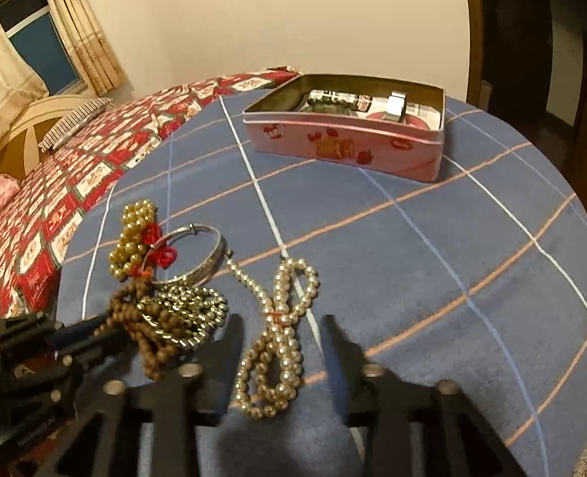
**Depth of the surface at x=180, y=96 minus depth of the surface at x=197, y=205?**
Something like 32.3 cm.

**What's the depth to the surface at x=180, y=61?**
It's roughly 160.3 cm from the lens.

**Report the depth value at the surface at x=349, y=163.**
Close to 22.4 cm.

**Which one is more distant from the lens: the surface at x=302, y=104 or the surface at x=350, y=181?**
It's the surface at x=302, y=104.

**What depth does the camera see the surface at x=374, y=465 at?**
The camera is 3.8 cm from the surface at x=374, y=465.

**Report the point-to-point distance between the surface at x=302, y=104 and the surface at x=180, y=96.**
That's roughly 41.8 cm.

